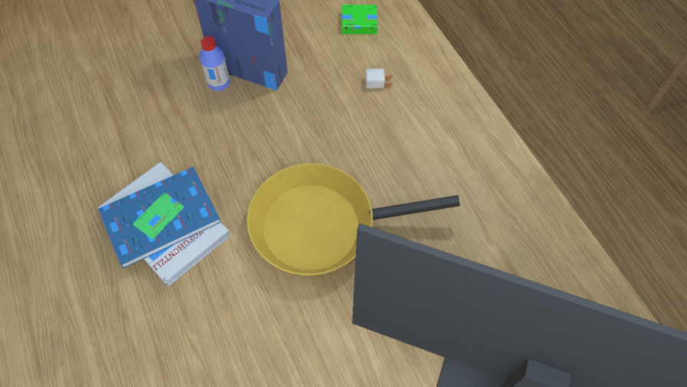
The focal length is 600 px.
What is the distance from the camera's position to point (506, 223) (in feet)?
3.883

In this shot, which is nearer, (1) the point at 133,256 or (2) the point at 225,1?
(1) the point at 133,256

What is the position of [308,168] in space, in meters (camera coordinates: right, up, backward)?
(-0.070, 0.050, -1.201)

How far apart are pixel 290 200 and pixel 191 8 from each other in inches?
23.86

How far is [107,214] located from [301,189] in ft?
1.240

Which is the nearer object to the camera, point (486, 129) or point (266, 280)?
point (266, 280)

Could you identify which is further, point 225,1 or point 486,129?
point 486,129

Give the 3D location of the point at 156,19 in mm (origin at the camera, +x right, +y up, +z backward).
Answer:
(-457, 423, -1454)

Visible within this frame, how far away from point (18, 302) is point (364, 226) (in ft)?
2.597

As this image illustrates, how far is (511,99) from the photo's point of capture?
231.6cm

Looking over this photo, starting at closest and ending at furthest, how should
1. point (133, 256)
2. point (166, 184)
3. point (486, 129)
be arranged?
point (133, 256) → point (166, 184) → point (486, 129)

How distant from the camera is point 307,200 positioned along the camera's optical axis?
3.947 feet

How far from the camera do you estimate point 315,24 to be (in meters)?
1.448

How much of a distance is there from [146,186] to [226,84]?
0.306 meters

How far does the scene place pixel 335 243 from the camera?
1157 millimetres

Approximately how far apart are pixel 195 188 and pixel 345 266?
0.334 metres

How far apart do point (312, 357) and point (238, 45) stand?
2.162 feet

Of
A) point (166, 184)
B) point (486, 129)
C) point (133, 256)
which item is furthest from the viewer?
point (486, 129)

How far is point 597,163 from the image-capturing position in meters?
2.173

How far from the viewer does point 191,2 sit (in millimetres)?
1483

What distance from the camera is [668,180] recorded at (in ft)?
7.018

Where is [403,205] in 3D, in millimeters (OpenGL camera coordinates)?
(115, -23, -1140)

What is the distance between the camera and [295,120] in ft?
4.287
